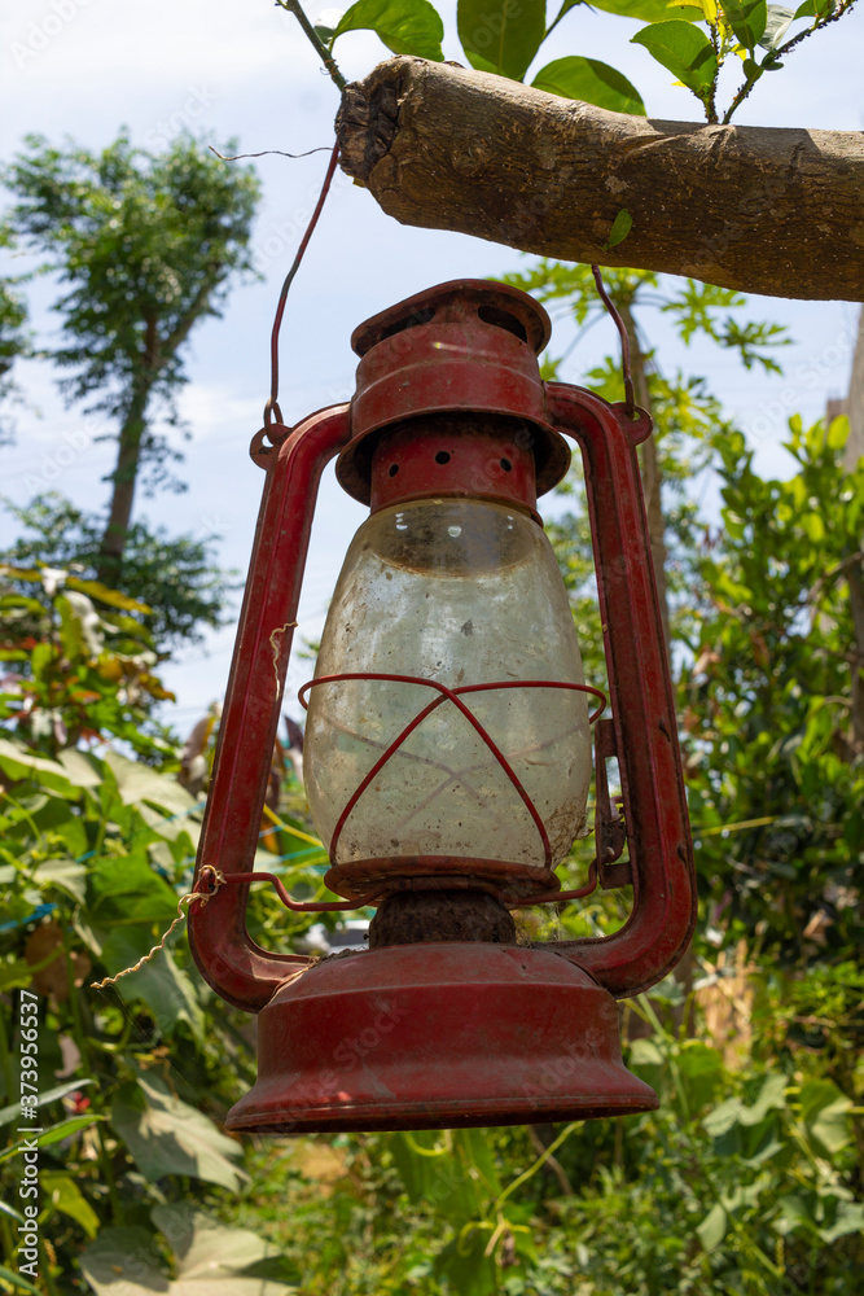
### Find the distance between the lantern top cap at (457, 310) and the glass globe of lantern at (452, 639). Use cm.
9.8 centimeters

### What is the distance between the camera and the red kerosene lantern at (448, 741) in cm?
44.8 centimeters

### The lantern hanging wire at (285, 290) is how far from the camera in cm?
48.5 centimeters

